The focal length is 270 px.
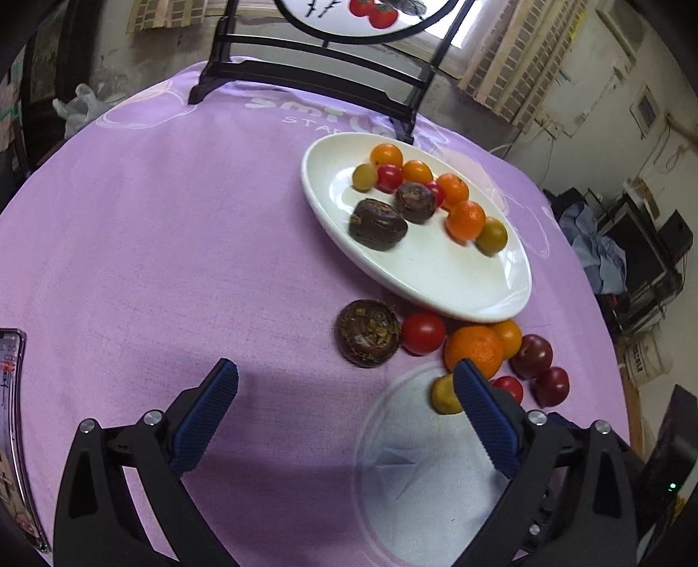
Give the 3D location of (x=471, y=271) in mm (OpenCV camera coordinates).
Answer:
(121, -12, 247)

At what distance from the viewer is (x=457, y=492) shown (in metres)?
0.128

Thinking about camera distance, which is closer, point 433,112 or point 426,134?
point 426,134

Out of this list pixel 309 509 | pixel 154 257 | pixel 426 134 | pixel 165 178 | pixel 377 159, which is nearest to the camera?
pixel 309 509

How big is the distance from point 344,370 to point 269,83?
444mm

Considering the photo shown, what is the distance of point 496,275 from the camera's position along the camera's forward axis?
0.836ft

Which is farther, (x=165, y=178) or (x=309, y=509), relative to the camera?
(x=165, y=178)

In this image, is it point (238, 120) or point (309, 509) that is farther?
point (238, 120)

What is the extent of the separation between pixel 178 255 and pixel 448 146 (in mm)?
480

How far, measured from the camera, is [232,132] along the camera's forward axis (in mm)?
251

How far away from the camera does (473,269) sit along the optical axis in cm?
24.9

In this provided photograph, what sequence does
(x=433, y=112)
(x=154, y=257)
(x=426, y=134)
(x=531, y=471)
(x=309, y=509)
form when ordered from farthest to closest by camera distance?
(x=433, y=112) > (x=426, y=134) > (x=154, y=257) > (x=309, y=509) > (x=531, y=471)

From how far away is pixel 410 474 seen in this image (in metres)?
0.129

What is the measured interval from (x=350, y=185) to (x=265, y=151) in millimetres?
98

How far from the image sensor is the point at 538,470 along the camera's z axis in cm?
4.1

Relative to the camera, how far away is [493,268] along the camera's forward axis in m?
0.262

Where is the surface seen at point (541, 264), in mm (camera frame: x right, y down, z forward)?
(288, -30, 329)

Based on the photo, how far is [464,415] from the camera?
16.3 centimetres

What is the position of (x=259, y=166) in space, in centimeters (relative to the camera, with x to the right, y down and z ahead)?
(-8.6, -11.4, 23.3)

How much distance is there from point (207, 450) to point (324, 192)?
21.1 cm

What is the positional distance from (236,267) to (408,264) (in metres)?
0.132

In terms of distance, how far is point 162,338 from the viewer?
124mm

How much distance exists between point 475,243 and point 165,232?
300mm
